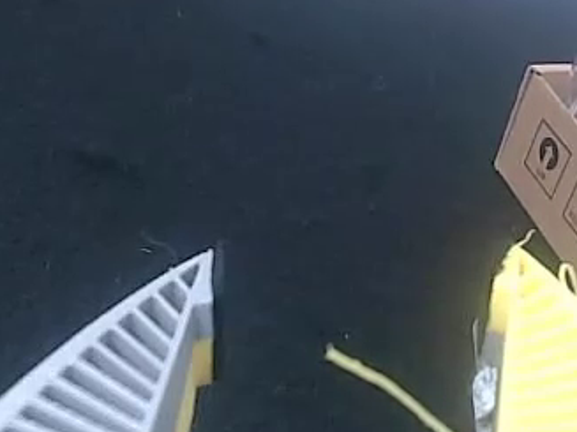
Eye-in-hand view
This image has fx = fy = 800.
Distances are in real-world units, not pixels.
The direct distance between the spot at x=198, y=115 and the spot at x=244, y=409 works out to sixteen centimetres.
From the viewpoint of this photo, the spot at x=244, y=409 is twenty-five centimetres away.
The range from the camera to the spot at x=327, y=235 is thirty-two centimetres.
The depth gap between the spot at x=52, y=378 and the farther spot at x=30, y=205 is twenty-one centimetres.
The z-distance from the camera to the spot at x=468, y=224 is thirty-four centimetres.
